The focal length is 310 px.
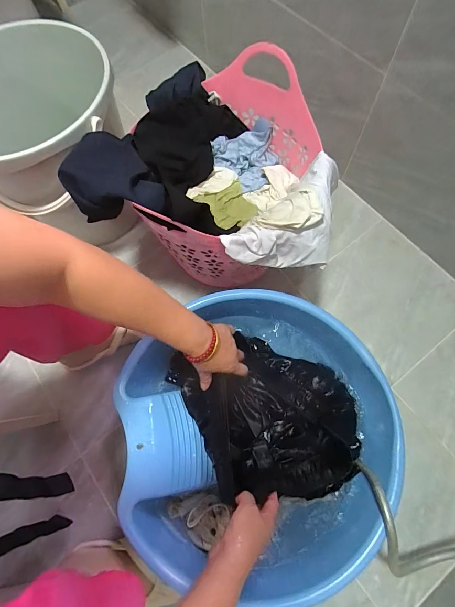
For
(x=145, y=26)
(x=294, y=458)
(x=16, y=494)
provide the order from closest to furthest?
(x=16, y=494)
(x=294, y=458)
(x=145, y=26)

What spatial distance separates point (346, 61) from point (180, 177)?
1.609 feet

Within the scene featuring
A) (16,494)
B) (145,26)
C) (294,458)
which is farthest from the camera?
(145,26)

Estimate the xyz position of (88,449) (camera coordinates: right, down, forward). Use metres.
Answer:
(-0.299, 0.315, 0.667)

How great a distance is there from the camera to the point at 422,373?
27.26 inches

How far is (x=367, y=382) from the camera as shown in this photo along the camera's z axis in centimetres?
58.1

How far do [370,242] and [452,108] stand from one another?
1.022ft

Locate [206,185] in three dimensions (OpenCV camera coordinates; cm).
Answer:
(-4.1, -23.5, 61.8)

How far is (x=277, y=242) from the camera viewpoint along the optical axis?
49.3 cm

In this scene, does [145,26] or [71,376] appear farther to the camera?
[145,26]

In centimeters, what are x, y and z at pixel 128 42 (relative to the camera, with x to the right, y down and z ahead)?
(-35.3, -93.3, 110.3)

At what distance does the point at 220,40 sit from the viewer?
0.97 m

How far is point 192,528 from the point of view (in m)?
0.54

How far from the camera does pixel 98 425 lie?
68.2cm

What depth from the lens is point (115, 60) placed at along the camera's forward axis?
1.06 metres

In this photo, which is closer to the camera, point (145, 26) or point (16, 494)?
point (16, 494)

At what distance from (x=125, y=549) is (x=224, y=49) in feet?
4.43

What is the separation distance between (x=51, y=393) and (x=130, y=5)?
147.4cm

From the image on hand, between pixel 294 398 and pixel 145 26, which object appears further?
pixel 145 26

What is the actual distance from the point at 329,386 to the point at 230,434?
20.4 centimetres

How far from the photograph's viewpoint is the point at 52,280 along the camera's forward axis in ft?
0.88

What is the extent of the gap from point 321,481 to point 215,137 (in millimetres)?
681

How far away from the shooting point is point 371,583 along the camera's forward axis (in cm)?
58.2
